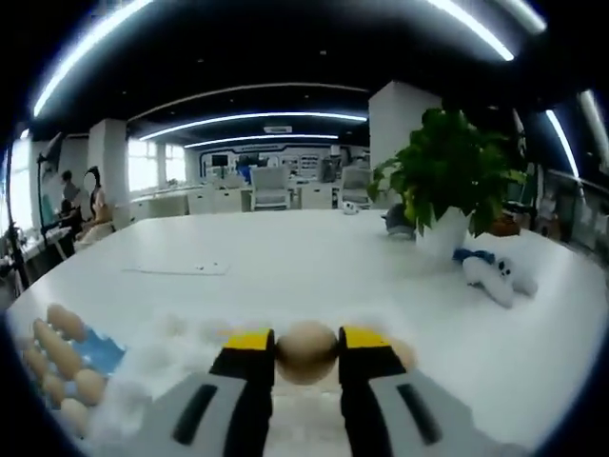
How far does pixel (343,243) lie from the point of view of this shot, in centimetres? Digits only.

50.1

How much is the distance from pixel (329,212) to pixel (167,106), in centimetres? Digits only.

431.9

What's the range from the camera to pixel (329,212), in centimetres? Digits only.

86.9

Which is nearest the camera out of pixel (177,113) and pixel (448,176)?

pixel (448,176)

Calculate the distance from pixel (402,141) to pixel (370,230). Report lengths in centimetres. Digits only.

253.9

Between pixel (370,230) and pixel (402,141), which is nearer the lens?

pixel (370,230)

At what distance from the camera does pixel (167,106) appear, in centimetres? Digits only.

269.4

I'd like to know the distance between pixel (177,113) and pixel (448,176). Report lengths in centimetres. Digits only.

515.2

